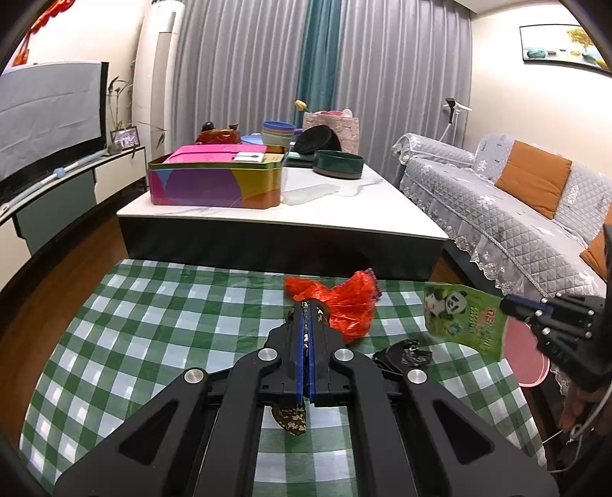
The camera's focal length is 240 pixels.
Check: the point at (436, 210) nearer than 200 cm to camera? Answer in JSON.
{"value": true}

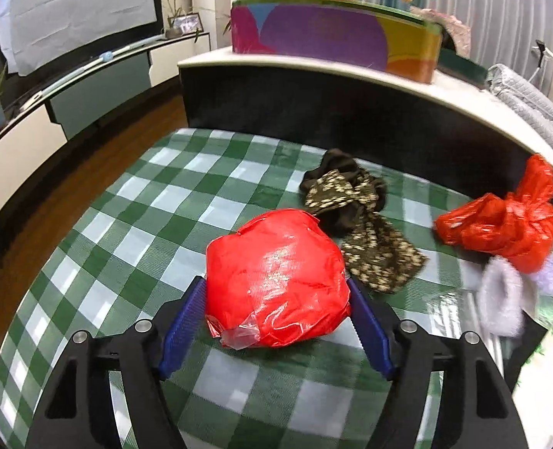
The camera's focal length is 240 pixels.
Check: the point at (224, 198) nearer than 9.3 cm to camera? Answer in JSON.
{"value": false}

